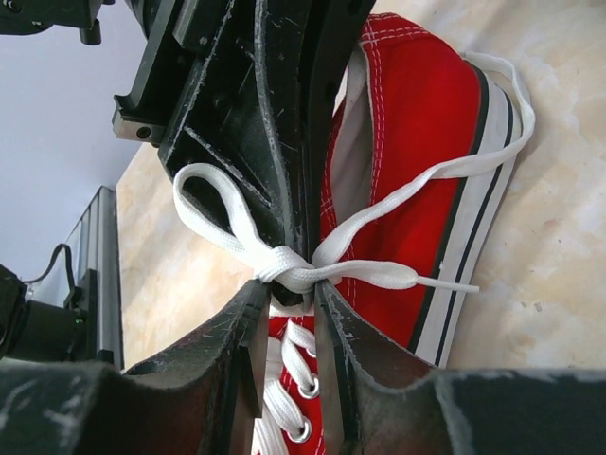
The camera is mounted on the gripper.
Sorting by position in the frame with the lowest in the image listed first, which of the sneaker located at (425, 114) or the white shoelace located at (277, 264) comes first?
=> The white shoelace
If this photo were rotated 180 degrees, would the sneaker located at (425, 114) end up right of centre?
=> No
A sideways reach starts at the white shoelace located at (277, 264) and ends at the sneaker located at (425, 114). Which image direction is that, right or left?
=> Right
